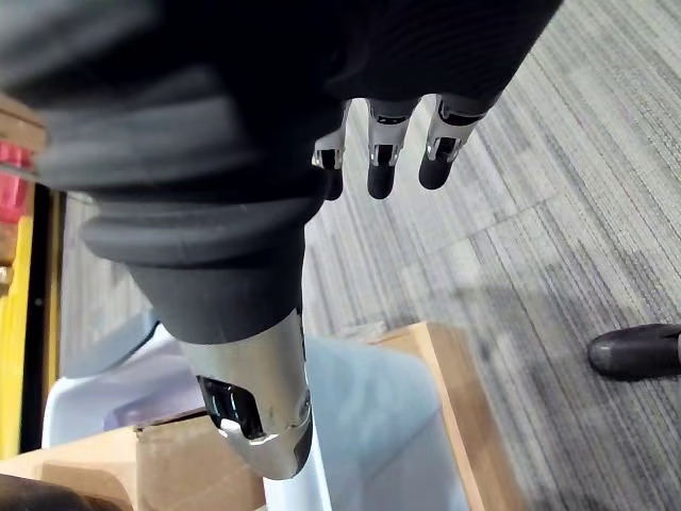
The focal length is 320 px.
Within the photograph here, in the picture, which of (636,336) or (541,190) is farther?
(541,190)

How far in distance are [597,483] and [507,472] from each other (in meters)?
0.12

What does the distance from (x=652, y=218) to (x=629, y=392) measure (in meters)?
0.26

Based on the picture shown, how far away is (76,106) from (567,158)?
0.70 meters

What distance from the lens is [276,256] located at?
6.1 centimetres

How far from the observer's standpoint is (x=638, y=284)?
47.4 cm

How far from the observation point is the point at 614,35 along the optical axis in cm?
55.9

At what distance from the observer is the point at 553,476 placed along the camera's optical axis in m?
0.49

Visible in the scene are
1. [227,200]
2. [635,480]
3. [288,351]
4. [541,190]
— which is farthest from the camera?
[541,190]

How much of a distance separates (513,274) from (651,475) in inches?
12.96

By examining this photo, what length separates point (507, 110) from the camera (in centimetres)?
63.3

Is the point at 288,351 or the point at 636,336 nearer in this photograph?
the point at 288,351

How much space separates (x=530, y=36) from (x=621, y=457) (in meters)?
0.61

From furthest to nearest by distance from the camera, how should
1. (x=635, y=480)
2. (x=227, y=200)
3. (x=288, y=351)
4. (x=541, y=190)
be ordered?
(x=541, y=190), (x=635, y=480), (x=288, y=351), (x=227, y=200)

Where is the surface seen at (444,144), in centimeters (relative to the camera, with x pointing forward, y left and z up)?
(14.7, -5.1, 5.6)

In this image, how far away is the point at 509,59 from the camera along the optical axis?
0.08 meters

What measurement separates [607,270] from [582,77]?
355 millimetres

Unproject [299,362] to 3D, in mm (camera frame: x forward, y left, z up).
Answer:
(79, 8, -23)

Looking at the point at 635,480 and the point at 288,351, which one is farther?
the point at 635,480

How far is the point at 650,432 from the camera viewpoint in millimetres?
435

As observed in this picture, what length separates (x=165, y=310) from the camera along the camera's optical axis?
62 mm

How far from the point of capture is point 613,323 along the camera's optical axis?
482mm

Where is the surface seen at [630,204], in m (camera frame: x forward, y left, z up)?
(0.499, -0.463, 0.097)
